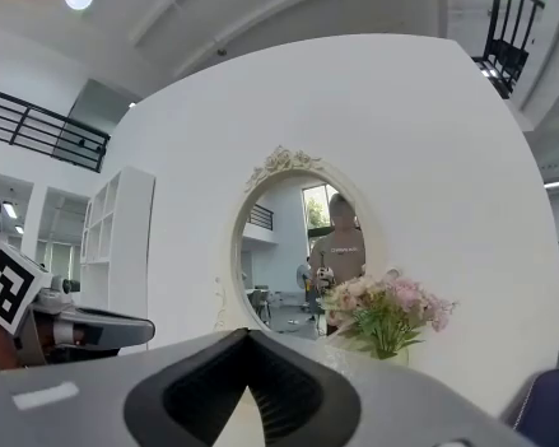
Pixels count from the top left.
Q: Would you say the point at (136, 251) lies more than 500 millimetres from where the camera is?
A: yep
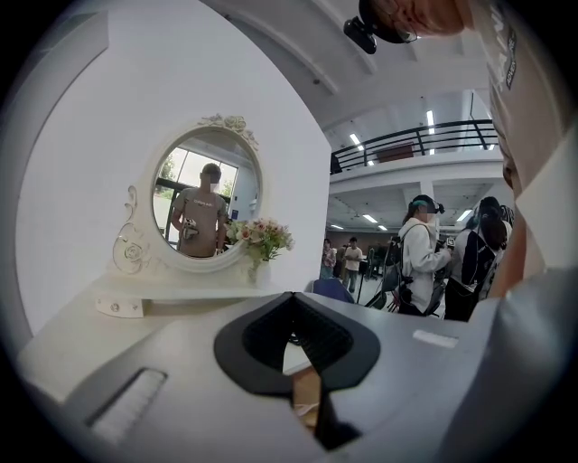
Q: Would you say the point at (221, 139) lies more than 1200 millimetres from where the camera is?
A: nope
